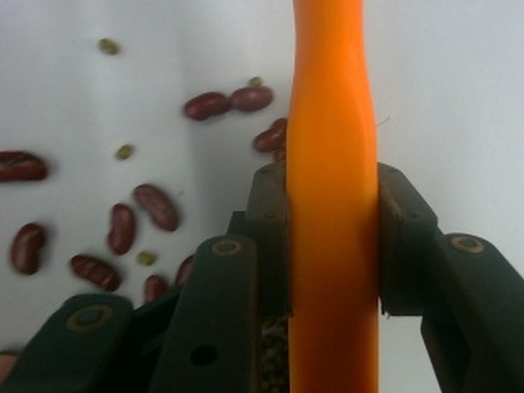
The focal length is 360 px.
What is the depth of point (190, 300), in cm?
4.8
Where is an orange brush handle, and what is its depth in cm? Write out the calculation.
Pixel: (331, 143)
Edge pixels: (289, 197), (375, 195)
Apparent span = √((375 - 289)² + (197 - 195)²) = 86 px
Physical span ≈ 1.7 cm
Distance from the camera = focal length × physical span / apparent span = 360 × 1.7 / 86 = 7.1 cm
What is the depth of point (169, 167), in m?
0.12
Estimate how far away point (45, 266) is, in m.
0.10
